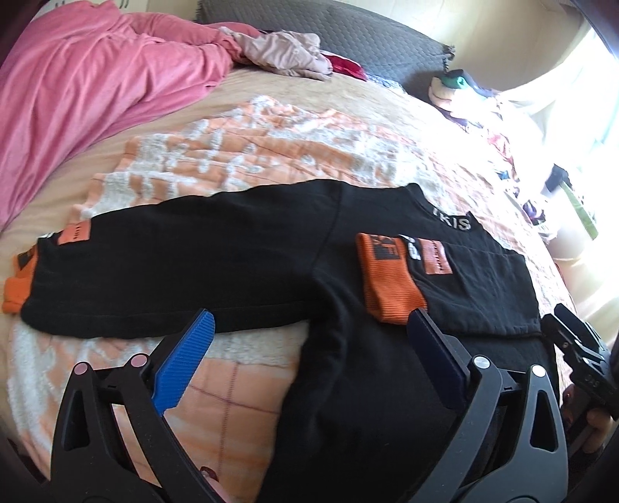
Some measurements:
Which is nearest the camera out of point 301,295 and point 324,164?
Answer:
That would be point 301,295.
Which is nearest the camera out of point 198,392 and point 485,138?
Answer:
That would be point 198,392.
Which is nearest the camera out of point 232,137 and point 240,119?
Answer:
That would be point 232,137.
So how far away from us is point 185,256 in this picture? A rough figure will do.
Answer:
Looks like 17 cm.
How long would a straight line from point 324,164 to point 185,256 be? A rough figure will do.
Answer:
Around 24 cm, point to point.
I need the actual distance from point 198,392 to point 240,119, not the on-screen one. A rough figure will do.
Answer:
approx 39 cm
